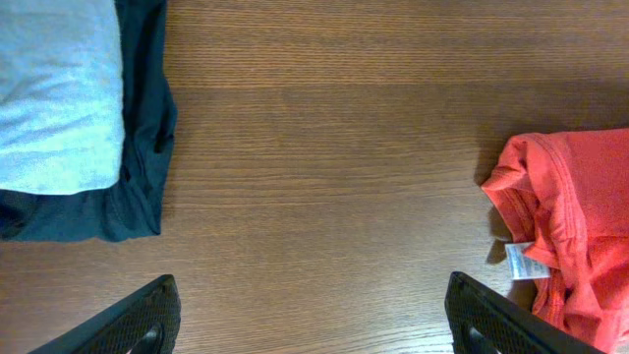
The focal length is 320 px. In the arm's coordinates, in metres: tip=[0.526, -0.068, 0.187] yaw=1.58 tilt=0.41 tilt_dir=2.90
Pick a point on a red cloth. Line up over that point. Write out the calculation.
Red cloth: pixel (555, 188)
Going straight down, the gripper lands at: (290, 202)
Offset right in the picture ≈ 0.223 m
Offset up in the picture ≈ 0.018 m
Picture right, in the arm's axes = (cos(yaw), sin(yaw)) = (cos(1.58), sin(1.58)) = (-0.009, 1.000)
Picture up, in the arm's axes = (-sin(yaw), cos(yaw)) = (-1.000, -0.009)
Move = offset right × picture right + offset up × picture up = 0.223 × (-0.009, 1.000) + 0.018 × (-1.000, -0.009) = (-0.020, 0.223) m
Goal = tip + move = (0.526, -0.068) + (-0.020, 0.223) = (0.506, 0.155) m
Distance to move = √((-0.020)² + 0.223²) = 0.224 m
Already lined up (within 0.02 m)? 0.224 ≥ 0.02, so no
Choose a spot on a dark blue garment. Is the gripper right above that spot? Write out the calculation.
Dark blue garment: pixel (114, 214)
Going straight down, the gripper lands at: (290, 202)
Offset right in the picture ≈ -0.136 m
Offset up in the picture ≈ -0.006 m
Picture right, in the arm's axes = (cos(yaw), sin(yaw)) = (cos(1.58), sin(1.58)) = (-0.009, 1.000)
Picture up, in the arm's axes = (-sin(yaw), cos(yaw)) = (-1.000, -0.009)
Move = offset right × picture right + offset up × picture up = -0.136 × (-0.009, 1.000) + (-0.006) × (-1.000, -0.009) = (0.007, -0.136) m
Goal = tip + move = (0.526, -0.068) + (0.007, -0.136) = (0.533, -0.204) m
Distance to move = √(0.007² + (-0.136)²) = 0.136 m
Lined up (within 0.02 m)? 0.136 ≥ 0.02, so no
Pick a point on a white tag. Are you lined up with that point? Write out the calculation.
White tag: pixel (527, 268)
Going straight down, the gripper lands at: (290, 202)
Offset right in the picture ≈ 0.227 m
Offset up in the picture ≈ -0.063 m
Picture right, in the arm's axes = (cos(yaw), sin(yaw)) = (cos(1.58), sin(1.58)) = (-0.009, 1.000)
Picture up, in the arm's axes = (-sin(yaw), cos(yaw)) = (-1.000, -0.009)
Move = offset right × picture right + offset up × picture up = 0.227 × (-0.009, 1.000) + (-0.063) × (-1.000, -0.009) = (0.061, 0.228) m
Goal = tip + move = (0.526, -0.068) + (0.061, 0.228) = (0.587, 0.160) m
Distance to move = √(0.061² + 0.228²) = 0.236 m
Lined up (within 0.02 m)? 0.236 ≥ 0.02, so no
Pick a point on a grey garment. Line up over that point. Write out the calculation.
Grey garment: pixel (62, 129)
Going straight down, the gripper lands at: (290, 202)
Offset right in the picture ≈ -0.138 m
Offset up in the picture ≈ 0.055 m
Picture right, in the arm's axes = (cos(yaw), sin(yaw)) = (cos(1.58), sin(1.58)) = (-0.009, 1.000)
Picture up, in the arm's axes = (-sin(yaw), cos(yaw)) = (-1.000, -0.009)
Move = offset right × picture right + offset up × picture up = -0.138 × (-0.009, 1.000) + 0.055 × (-1.000, -0.009) = (-0.054, -0.138) m
Goal = tip + move = (0.526, -0.068) + (-0.054, -0.138) = (0.472, -0.206) m
Distance to move = √((-0.054)² + (-0.138)²) = 0.148 m
Already lined up (within 0.02 m)? 0.148 ≥ 0.02, so no
